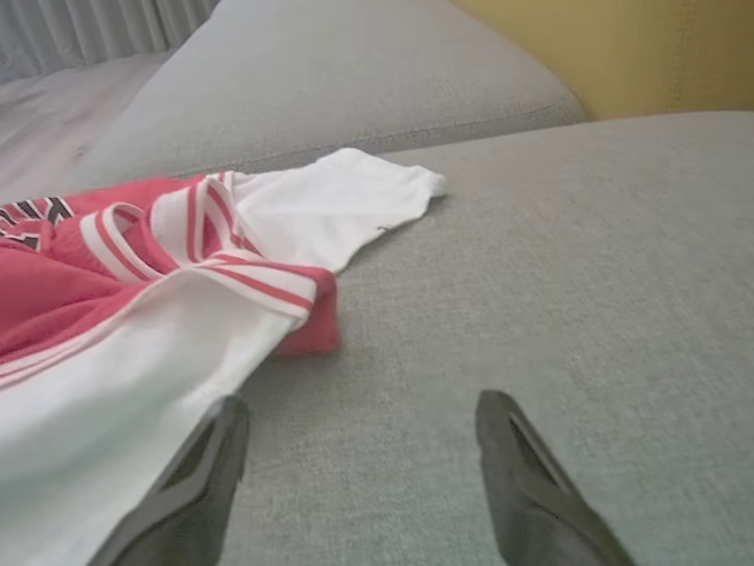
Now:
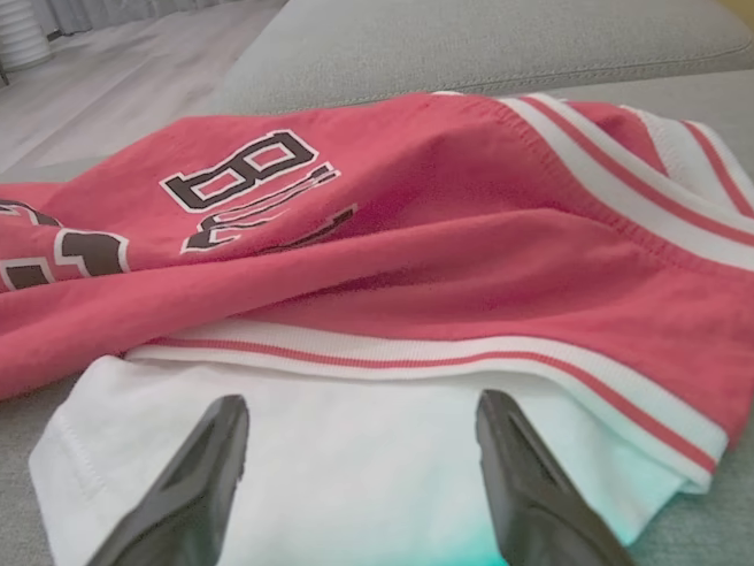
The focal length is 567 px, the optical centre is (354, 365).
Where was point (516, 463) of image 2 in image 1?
on the gripper
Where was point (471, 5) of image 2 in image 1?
[322, 72]
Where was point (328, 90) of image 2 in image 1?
[189, 156]
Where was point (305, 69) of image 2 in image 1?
[167, 137]
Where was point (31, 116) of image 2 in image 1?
out of view
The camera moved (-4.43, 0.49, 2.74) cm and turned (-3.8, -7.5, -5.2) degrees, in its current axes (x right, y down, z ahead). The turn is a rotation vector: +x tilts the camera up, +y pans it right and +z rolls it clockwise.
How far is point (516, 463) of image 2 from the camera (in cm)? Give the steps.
Same point in image 1: it moves with the camera, so can't triangulate
Depth ≈ 8.9 cm
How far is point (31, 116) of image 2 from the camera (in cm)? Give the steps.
Same point in image 1: out of view, so can't triangulate
Depth ≈ 207.3 cm
